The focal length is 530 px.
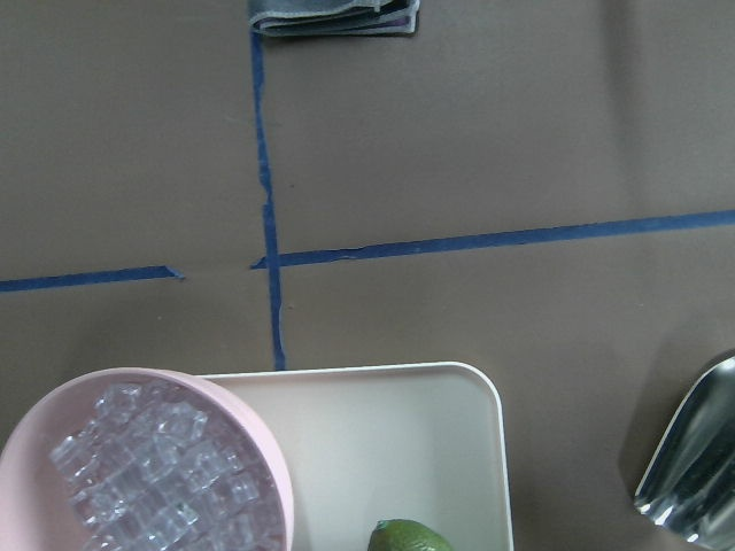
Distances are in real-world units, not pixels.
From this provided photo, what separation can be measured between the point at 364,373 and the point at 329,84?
22.9cm

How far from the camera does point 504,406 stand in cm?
39.6

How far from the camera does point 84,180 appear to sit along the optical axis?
0.45 metres

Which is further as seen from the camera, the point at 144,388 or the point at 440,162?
the point at 440,162

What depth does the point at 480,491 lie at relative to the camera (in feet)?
1.29

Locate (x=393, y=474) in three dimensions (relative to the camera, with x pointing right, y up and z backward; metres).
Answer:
(0.019, -0.153, -0.404)

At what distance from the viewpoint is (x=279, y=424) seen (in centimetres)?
41.8

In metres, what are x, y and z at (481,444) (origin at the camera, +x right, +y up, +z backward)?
(0.083, -0.127, -0.393)

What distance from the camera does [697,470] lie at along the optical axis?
351 mm

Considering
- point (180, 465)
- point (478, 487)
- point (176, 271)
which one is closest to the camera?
point (180, 465)

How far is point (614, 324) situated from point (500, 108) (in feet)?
0.59

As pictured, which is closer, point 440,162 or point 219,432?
point 219,432

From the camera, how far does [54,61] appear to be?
0.46 meters

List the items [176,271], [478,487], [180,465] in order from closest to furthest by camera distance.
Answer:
[180,465] < [478,487] < [176,271]

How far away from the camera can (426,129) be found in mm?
408

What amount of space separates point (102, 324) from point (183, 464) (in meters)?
0.15

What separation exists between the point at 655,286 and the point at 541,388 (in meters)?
0.11

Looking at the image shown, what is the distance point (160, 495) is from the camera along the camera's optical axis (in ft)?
1.20

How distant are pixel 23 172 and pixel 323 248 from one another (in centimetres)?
27.6

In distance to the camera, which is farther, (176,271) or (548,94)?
(176,271)

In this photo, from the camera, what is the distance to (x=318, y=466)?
413mm

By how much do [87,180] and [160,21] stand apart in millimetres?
147

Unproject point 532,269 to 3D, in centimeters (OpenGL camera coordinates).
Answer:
(12.1, 0.3, -39.5)
